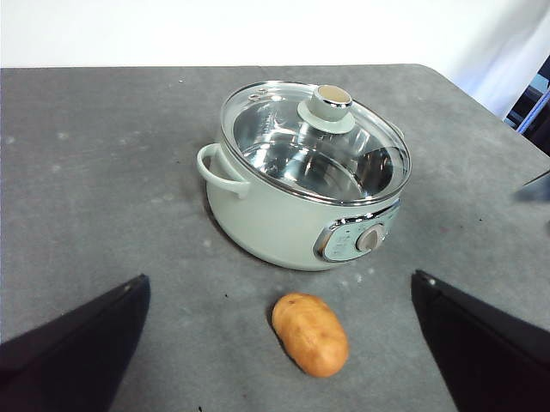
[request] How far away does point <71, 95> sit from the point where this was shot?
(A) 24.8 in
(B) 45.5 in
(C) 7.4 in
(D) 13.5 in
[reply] A
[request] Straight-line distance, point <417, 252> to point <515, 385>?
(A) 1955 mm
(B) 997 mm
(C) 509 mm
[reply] C
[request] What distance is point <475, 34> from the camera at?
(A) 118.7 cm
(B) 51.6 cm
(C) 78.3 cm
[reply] A
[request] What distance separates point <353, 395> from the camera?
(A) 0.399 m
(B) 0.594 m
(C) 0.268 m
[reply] A
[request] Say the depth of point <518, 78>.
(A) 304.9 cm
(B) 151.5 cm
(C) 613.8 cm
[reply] B
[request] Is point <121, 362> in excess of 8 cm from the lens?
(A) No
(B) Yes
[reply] B
